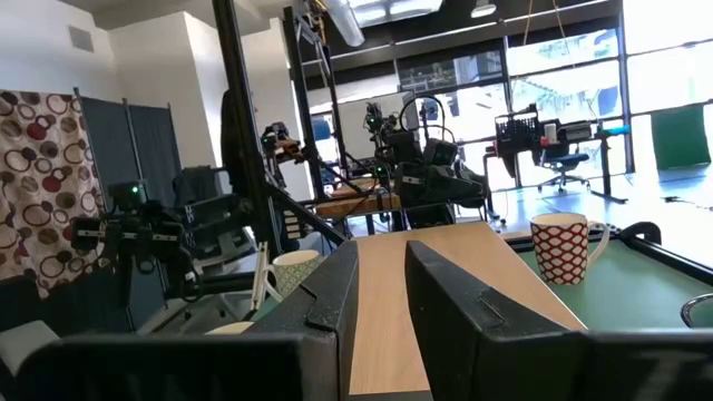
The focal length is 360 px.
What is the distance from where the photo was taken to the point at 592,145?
352.5 cm

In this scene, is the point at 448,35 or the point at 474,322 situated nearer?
the point at 474,322

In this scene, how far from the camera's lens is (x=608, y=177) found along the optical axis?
11.381ft

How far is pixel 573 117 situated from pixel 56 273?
468.7 centimetres

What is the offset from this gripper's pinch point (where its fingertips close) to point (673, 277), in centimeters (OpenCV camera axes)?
(51.4, 10.9, 47.7)

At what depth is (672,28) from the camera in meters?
3.494

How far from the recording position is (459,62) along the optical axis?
4134 millimetres

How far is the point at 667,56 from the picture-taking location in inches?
138.91

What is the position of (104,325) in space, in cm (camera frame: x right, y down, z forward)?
(-158.3, 79.8, 226.8)

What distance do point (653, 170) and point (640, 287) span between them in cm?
401.6

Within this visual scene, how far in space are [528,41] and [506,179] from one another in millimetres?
1563

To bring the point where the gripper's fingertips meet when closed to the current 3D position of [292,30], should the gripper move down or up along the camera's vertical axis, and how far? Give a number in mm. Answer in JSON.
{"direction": "up", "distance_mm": 998}

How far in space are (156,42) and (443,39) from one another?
3.047m

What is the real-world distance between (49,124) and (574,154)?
4266 mm

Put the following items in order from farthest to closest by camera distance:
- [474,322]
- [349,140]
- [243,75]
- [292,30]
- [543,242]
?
1. [349,140]
2. [292,30]
3. [243,75]
4. [543,242]
5. [474,322]

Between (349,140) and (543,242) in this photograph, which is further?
(349,140)

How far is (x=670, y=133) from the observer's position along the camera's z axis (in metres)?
3.423

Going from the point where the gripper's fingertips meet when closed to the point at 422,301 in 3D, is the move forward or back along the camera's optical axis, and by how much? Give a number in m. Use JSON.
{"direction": "back", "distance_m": 0.019}

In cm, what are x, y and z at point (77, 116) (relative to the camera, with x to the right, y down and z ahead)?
(-186.9, -56.6, 241.8)

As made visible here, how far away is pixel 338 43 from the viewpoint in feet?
14.298

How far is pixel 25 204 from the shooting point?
201.1 cm

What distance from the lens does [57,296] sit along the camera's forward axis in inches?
80.67

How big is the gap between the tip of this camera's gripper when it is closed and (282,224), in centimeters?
72.9

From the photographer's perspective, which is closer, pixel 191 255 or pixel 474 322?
pixel 474 322

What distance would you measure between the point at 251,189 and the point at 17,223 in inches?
79.26

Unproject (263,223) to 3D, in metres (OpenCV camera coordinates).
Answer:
(-0.194, 0.050, 0.779)

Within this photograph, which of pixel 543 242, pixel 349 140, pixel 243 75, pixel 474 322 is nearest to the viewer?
pixel 474 322
